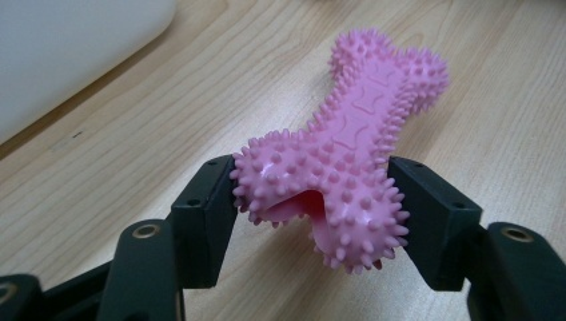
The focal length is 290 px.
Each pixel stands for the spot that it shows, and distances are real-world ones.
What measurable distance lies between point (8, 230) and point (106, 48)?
0.326 ft

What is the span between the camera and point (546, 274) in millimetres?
52

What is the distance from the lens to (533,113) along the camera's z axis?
6.41 inches

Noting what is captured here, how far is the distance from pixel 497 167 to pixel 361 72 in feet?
0.325

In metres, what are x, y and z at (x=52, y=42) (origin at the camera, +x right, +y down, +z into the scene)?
(-0.106, -0.054, 0.132)

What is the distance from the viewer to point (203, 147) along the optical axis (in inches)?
5.96

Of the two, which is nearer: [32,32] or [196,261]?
[196,261]

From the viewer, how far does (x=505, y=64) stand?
0.179 metres

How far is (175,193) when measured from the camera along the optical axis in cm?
14.0

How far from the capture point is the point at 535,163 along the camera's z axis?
14.8cm

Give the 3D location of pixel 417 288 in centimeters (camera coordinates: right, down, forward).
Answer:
(5.6, 5.4, 12.1)

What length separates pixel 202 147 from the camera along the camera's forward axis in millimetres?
151

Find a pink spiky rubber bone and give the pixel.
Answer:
(354, 154)

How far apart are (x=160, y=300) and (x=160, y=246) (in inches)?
0.59

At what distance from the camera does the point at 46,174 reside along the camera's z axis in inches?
5.71

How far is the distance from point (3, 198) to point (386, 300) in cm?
18.4

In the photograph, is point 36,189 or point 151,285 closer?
point 151,285

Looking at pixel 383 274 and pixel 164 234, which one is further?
pixel 383 274
